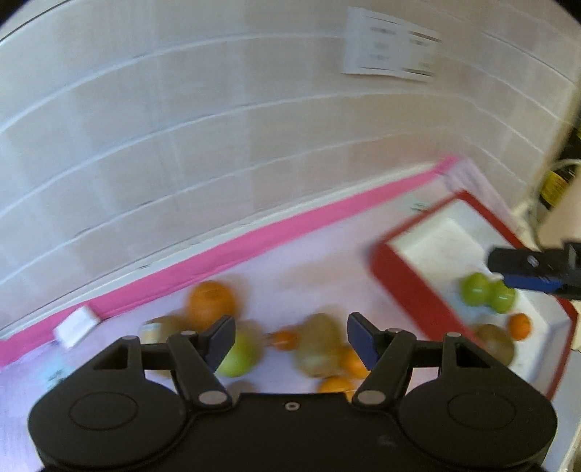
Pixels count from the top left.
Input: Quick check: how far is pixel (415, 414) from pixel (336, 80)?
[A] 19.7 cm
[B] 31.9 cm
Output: B
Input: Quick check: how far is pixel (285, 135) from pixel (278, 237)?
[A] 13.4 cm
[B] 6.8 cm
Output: A
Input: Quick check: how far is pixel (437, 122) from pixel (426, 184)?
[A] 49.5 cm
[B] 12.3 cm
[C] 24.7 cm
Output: B
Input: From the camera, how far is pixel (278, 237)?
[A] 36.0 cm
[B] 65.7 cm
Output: A
